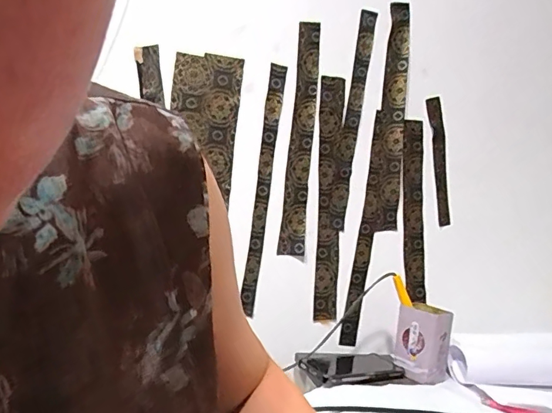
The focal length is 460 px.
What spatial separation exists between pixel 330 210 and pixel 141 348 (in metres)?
0.655

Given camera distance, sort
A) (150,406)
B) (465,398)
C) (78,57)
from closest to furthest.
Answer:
1. (78,57)
2. (150,406)
3. (465,398)

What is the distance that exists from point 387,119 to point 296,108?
18.0 centimetres

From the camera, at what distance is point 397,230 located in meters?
0.889

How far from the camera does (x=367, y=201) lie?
87.5 cm

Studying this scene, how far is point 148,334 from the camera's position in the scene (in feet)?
0.747

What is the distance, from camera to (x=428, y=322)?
764 millimetres

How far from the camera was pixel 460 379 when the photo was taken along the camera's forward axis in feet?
2.580

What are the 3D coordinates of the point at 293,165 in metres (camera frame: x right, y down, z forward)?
(0.031, -0.073, 0.832)

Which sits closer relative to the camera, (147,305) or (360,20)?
(147,305)

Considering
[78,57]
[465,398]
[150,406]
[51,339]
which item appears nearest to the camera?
[78,57]

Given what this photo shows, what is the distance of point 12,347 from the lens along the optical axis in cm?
16.6

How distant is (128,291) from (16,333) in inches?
2.34

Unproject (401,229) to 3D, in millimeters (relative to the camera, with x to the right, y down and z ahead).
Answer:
(241, 45, 890)

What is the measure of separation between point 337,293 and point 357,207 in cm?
16.4

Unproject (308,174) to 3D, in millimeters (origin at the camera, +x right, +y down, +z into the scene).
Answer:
(58, -58, 839)

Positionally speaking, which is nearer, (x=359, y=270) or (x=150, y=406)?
(x=150, y=406)

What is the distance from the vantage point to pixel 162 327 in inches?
9.20

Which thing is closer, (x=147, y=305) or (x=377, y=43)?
(x=147, y=305)

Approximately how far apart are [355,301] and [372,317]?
42 mm

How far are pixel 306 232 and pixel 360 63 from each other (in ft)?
1.088

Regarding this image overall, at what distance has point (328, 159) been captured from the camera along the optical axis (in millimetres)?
847

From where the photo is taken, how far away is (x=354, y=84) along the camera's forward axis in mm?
866
